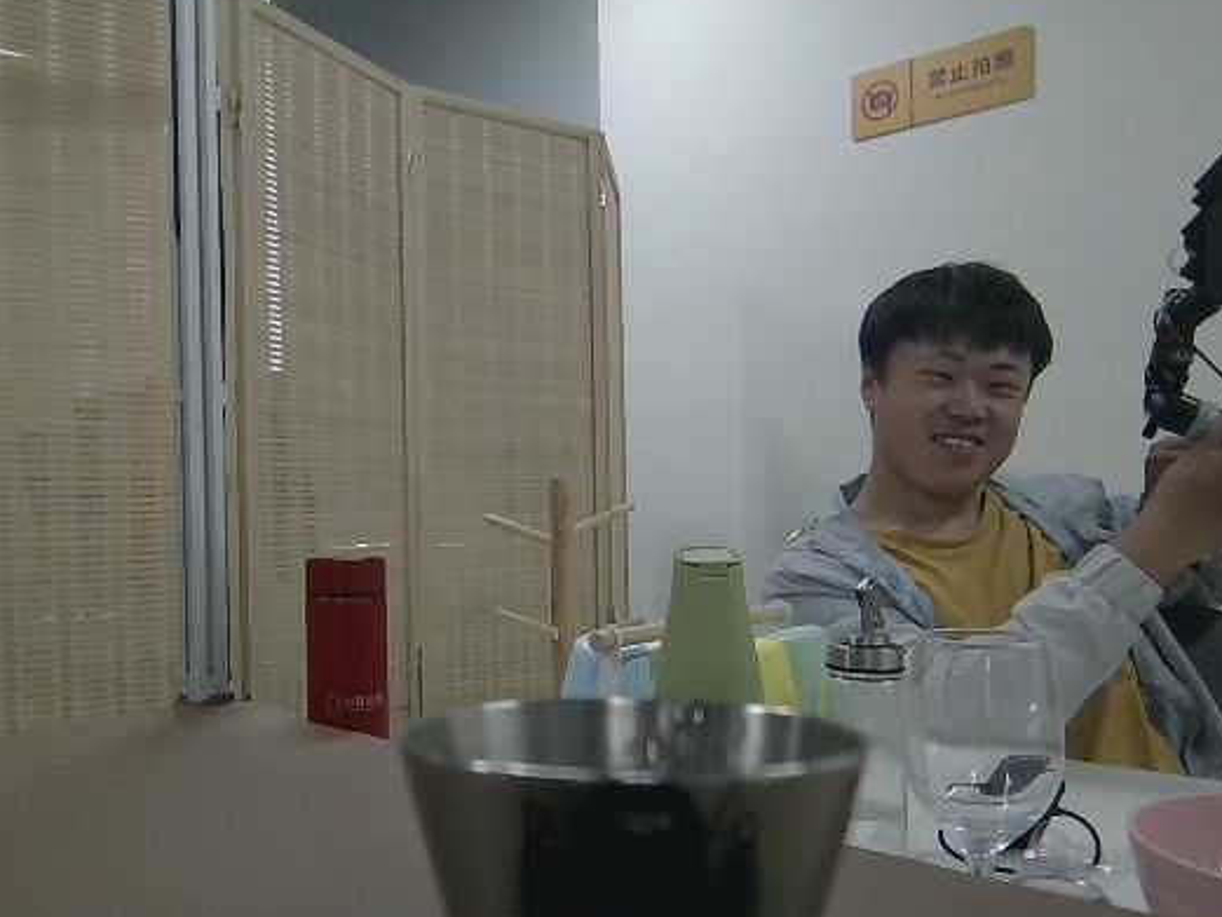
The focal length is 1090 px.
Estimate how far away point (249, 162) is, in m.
1.47
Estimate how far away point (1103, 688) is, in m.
1.18
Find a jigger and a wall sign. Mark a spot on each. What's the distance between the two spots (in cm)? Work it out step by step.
Jigger: at (632, 852), depth ≈ 21.3 cm
Wall sign: at (981, 73), depth ≈ 228.9 cm
Offset in the image plane ≈ 140.1 cm
Depth offset = 228.9 − 21.3 = 207.6 cm
Distance = √(offset in the image plane² + depth offset²) = √(140.1² + 207.6²) = 250.5 cm
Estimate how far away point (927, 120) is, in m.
2.37
